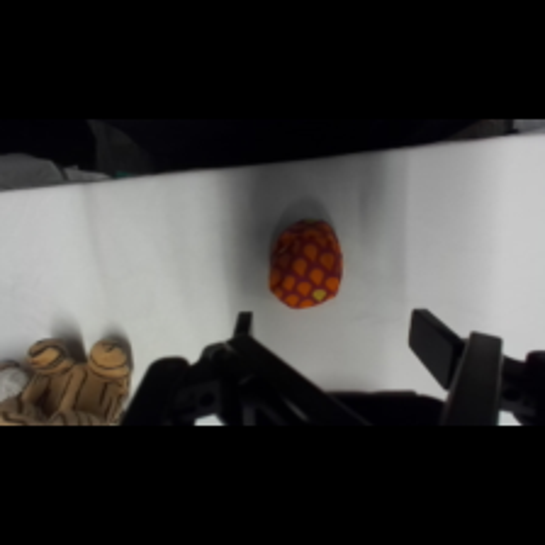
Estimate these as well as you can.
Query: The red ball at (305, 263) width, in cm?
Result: roughly 5.2 centimeters
